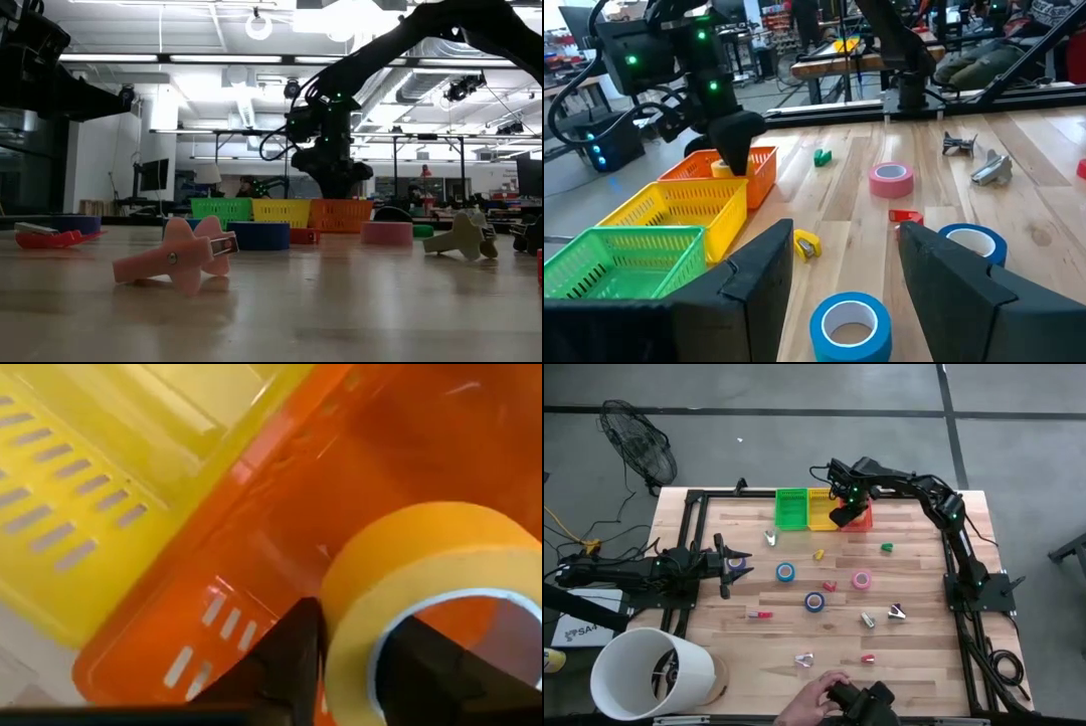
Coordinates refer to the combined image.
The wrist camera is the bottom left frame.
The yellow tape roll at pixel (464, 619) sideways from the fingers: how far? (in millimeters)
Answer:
About 41 mm right.
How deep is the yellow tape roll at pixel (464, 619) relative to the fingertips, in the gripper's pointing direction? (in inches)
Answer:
1.1 in or so.
